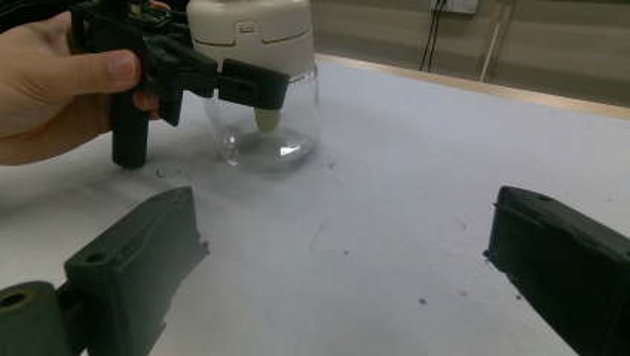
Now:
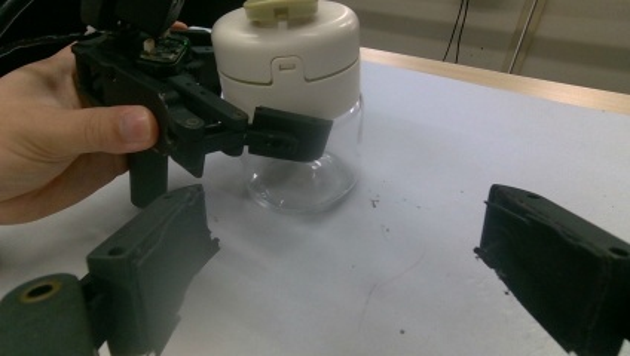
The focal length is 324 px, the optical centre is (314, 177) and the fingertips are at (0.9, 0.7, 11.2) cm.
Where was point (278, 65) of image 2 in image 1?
[239, 28]
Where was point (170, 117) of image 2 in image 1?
[151, 54]
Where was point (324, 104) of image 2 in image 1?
[281, 65]
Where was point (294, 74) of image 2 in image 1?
[253, 37]
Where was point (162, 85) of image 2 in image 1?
[146, 34]
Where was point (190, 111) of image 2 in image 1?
[169, 53]
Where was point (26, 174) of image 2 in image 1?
[25, 109]
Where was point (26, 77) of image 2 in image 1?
[26, 32]
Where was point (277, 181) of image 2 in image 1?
[247, 150]
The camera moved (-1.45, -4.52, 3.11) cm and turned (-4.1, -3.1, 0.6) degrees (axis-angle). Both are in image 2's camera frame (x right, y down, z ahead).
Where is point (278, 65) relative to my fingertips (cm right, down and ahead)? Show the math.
In image 1: (239, 28)
Lens distortion: small
Without the rotation = (239, 28) rotated by (4.1, 3.1, -0.6) degrees = (253, 2)
Disparity in y = 2 − 65 = -63 px
Pixels from centre = 2 − 177 = -175 px
Depth = (focal length × move down − pixels from centre × move ahead) ÷ disparity = (324 × (-4.52) − (-175) × 3.11) ÷ (-63) = (-1464.48 − (-544.25)) ÷ (-63) = -920.23 ÷ (-63) = 14.6 cm
Right of the camera = (x − centre x) × depth ÷ focal length = (278 − 314) × 14.6 ÷ 324 = -1.6 cm
Down from the camera = (y − centre y) × depth ÷ focal length = (65 − 177) × 14.6 ÷ 324 = -5.0 cm
Offset = (right, down, depth) − fingertips = (-1.6, -5.0, 14.6) − (0.9, 0.7, 11.2) = (-2.5, -5.7, 3.4) cm
Would the fingertips close on that exact spot? no
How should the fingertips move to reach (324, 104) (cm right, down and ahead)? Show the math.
In image 1: (281, 65)
Lens distortion: small
Without the rotation = (281, 65) rotated by (4.1, 3.1, -0.6) degrees = (297, 39)
Disparity in y = 39 − 104 = -65 px
Pixels from centre = 39 − 177 = -138 px
Depth = (focal length × move down − pixels from centre × move ahead) ÷ disparity = (324 × (-4.52) − (-138) × 3.11) ÷ (-65) = (-1464.48 − (-429.18)) ÷ (-65) = -1035.3 ÷ (-65) = 15.9 cm
Right of the camera = (x − centre x) × depth ÷ focal length = (324 − 314) × 15.9 ÷ 324 = 0.5 cm
Down from the camera = (y − centre y) × depth ÷ focal length = (104 − 177) × 15.9 ÷ 324 = -3.6 cm
Offset = (right, down, depth) − fingertips = (0.5, -3.6, 15.9) − (0.9, 0.7, 11.2) = (-0.4, -4.3, 4.7) cm
Would the fingertips close on that exact spot? no
